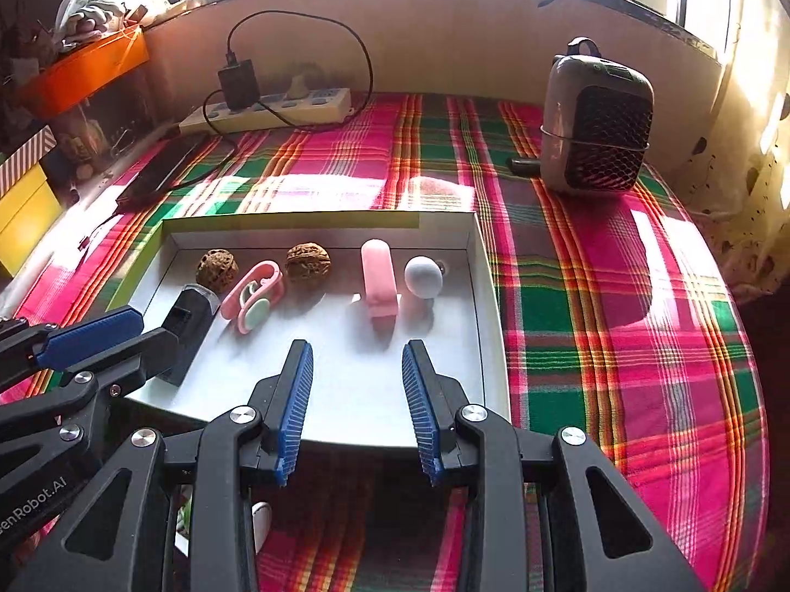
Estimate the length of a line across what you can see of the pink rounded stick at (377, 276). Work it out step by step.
True size ≈ 4.8 cm
Opposite edges: (373, 240), (383, 316)
Size in pixels = √((383 − 373)² + (316 − 240)²) = 77 px
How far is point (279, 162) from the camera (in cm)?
34.2
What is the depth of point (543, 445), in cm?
6.7
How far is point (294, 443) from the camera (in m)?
0.080
